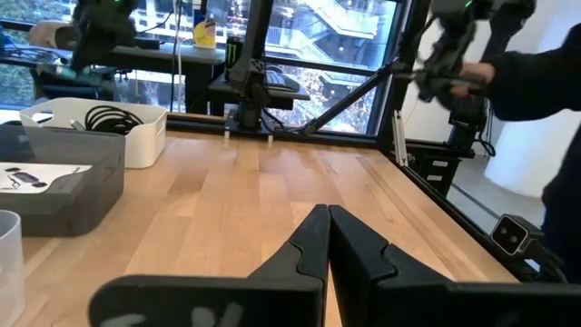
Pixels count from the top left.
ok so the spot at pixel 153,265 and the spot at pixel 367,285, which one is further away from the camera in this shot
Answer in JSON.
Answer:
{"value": "spot at pixel 153,265"}
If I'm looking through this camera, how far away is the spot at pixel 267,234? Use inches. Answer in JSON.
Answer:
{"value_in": 15.2}
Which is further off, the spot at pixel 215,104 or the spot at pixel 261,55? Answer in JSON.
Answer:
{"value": "spot at pixel 215,104"}
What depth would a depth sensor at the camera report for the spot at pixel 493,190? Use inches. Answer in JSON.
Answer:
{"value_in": 121.3}
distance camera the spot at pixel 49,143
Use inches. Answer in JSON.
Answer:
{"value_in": 16.6}
